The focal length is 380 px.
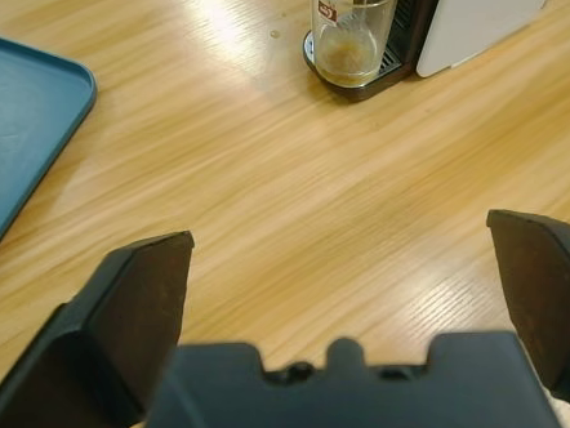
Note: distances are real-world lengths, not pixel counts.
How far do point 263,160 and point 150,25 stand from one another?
0.20 meters

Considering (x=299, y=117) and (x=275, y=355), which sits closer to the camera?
(x=275, y=355)

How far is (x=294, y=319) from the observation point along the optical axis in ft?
1.01

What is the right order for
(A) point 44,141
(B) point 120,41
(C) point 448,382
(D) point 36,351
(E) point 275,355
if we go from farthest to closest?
(B) point 120,41 > (A) point 44,141 > (E) point 275,355 > (D) point 36,351 > (C) point 448,382

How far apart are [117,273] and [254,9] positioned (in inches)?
16.92

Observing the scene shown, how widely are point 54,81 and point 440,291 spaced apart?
410mm

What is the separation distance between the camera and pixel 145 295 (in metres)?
0.10

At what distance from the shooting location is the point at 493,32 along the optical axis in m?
0.40

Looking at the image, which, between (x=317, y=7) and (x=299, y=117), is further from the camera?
(x=299, y=117)

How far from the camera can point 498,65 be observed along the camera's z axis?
41.3cm

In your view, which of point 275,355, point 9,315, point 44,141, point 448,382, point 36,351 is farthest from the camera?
point 44,141

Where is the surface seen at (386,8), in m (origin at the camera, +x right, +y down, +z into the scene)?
(0.078, -0.155, 0.304)

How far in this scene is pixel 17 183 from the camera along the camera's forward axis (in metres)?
0.37

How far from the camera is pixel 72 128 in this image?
1.257 feet

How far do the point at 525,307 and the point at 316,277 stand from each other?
0.786ft

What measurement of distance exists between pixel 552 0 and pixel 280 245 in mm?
449

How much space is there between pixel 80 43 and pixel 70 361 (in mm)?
440

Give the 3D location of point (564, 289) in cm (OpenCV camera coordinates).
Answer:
(5.9, 1.6, 7.3)

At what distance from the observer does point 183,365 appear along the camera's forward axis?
0.06m

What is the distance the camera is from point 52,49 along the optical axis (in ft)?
1.41

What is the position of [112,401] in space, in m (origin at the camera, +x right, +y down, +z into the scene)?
(-0.037, 0.040, 0.083)

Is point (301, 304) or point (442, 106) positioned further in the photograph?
point (442, 106)

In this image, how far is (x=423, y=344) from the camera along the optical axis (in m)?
0.30
